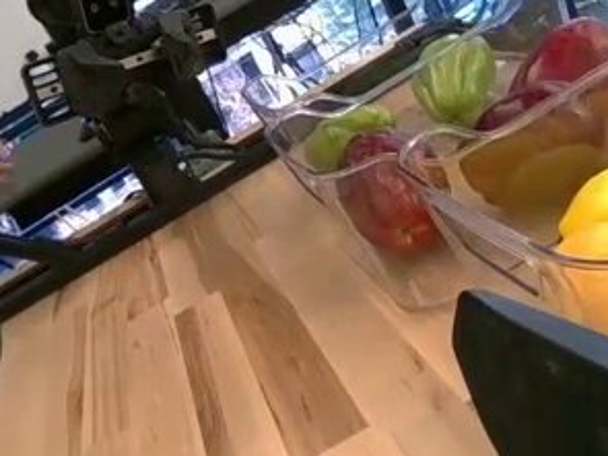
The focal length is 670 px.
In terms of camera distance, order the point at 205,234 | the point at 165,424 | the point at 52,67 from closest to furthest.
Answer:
the point at 165,424
the point at 52,67
the point at 205,234

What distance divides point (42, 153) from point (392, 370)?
3.256ft

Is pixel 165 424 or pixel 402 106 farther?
pixel 402 106

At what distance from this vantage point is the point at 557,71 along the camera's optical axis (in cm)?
46.7

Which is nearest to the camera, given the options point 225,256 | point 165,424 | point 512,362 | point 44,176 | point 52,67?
point 512,362

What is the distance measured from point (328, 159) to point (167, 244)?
21.8 cm

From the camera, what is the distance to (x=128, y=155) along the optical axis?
722 mm

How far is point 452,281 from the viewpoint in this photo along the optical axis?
423 millimetres

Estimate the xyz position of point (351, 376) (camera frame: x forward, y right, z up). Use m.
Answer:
(0.388, 0.024, -0.082)

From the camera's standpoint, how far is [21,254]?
71.4 cm

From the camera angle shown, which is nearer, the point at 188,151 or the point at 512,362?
the point at 512,362

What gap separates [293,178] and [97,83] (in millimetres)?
234

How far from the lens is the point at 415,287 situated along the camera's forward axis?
43.3 cm

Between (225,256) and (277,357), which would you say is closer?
(277,357)

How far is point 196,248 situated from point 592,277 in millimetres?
416

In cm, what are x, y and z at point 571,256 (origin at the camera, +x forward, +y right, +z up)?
(29.5, 10.5, -1.1)

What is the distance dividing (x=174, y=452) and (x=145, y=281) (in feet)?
0.88

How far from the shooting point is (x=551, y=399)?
92 mm

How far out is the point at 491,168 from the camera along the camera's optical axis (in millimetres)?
426

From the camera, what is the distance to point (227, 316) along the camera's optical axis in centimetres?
50.6

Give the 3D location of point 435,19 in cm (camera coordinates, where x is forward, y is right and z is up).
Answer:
(83.4, 15.2, 24.9)

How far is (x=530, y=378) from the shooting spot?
0.315ft
